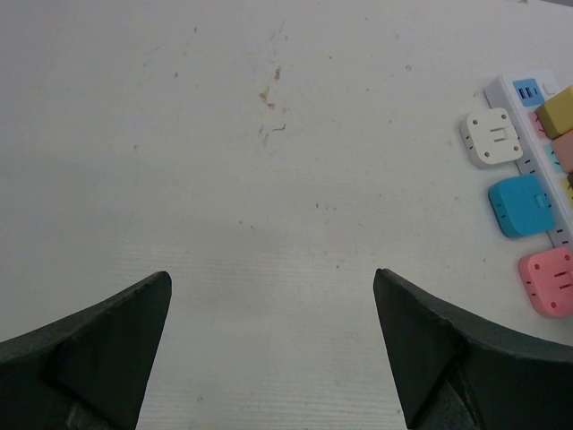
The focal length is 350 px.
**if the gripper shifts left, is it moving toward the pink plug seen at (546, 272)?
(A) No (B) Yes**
(A) No

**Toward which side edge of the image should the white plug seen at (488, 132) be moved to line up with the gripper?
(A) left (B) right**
(A) left

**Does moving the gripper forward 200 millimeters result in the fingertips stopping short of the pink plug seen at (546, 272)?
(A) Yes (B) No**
(B) No

